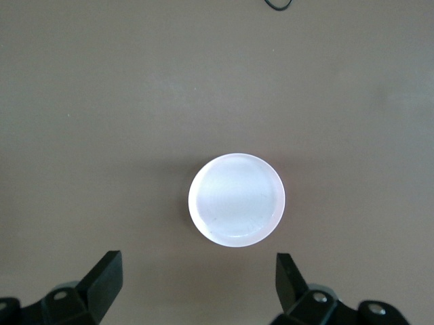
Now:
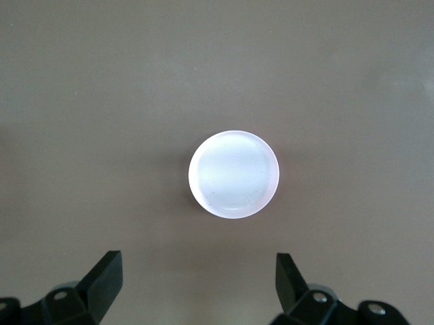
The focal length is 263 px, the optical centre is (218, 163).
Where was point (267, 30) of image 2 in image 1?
[270, 48]
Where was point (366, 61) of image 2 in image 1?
[374, 80]
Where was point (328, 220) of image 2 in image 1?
[338, 247]
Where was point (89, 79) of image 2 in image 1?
[83, 101]
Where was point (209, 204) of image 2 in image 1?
[211, 232]
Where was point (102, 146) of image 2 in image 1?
[96, 171]
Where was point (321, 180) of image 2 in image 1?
[329, 204]
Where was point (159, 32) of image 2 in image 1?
[156, 52]
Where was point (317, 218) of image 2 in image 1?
[326, 245]
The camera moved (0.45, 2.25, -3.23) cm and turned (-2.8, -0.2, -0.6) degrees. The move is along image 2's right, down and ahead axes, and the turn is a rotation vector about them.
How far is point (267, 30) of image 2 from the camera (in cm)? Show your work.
Match in image 1: (270, 48)
Lens distortion: small
Without the rotation = (270, 48) rotated by (2.8, 0.2, 0.6) degrees = (273, 33)
Parallax in x = 273 - 267 = 6 px, too small to triangulate
Depth ~ 50.4 cm
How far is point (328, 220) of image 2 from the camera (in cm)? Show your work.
Match in image 1: (338, 247)
Lens distortion: small
Without the rotation = (338, 247) rotated by (2.8, 0.2, 0.6) degrees = (337, 234)
Parallax in y = 234 - 220 = 14 px
Pixels from centre = 234 - 163 = 71 px
Depth = (focal length * move down - pixels from centre * move ahead) / parallax = (263 * 2.25 - 71 * (-3.23)) / 14 = (591.75 - (-229.33)) / 14 = 821.08 / 14 = 58.6 cm
